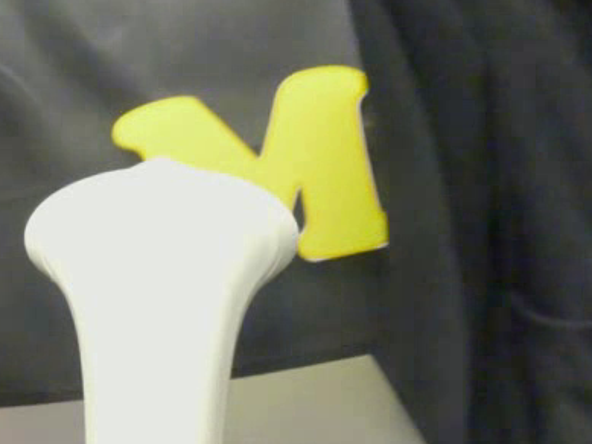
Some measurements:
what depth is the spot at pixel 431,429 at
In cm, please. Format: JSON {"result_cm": 33.3}
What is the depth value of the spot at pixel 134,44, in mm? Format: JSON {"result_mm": 626}
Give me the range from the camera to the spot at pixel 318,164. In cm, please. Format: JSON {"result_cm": 67.7}
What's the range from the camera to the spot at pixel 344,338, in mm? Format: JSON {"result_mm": 736}
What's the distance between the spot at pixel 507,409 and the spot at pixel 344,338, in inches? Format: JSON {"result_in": 17.9}
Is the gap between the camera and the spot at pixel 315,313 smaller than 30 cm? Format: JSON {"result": false}
